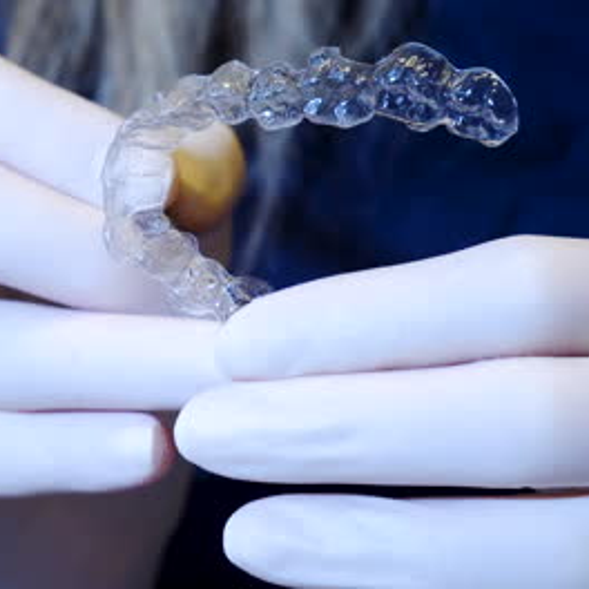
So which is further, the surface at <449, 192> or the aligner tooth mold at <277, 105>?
surface at <449, 192>
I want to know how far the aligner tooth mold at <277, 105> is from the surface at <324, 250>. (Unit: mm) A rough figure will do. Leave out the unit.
51
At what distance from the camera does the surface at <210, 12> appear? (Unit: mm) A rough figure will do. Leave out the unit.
310
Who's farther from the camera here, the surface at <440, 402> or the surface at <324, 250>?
surface at <324, 250>
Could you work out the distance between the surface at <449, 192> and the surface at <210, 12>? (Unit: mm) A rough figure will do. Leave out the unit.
59
